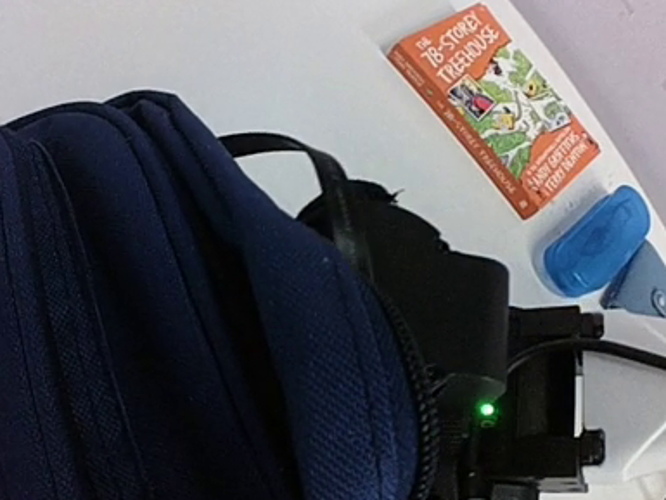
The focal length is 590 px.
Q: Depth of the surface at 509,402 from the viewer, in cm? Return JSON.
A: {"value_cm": 20.2}
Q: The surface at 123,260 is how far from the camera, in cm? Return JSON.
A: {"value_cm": 10.2}
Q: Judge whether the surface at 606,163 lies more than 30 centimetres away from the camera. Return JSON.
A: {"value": true}
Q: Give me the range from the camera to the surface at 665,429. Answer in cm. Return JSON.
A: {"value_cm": 17.3}
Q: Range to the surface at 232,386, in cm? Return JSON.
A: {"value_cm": 9.6}
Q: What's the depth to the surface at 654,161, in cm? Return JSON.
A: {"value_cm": 61.2}
